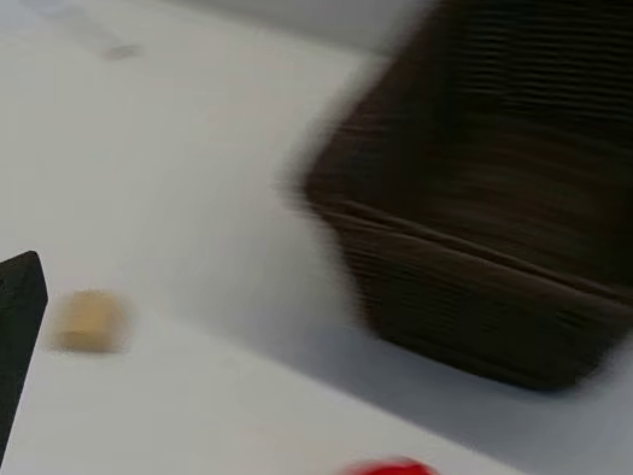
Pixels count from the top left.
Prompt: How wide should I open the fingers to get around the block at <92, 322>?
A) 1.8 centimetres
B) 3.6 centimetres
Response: B)

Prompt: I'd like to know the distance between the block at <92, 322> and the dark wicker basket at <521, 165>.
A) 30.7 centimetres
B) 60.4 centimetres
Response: A)

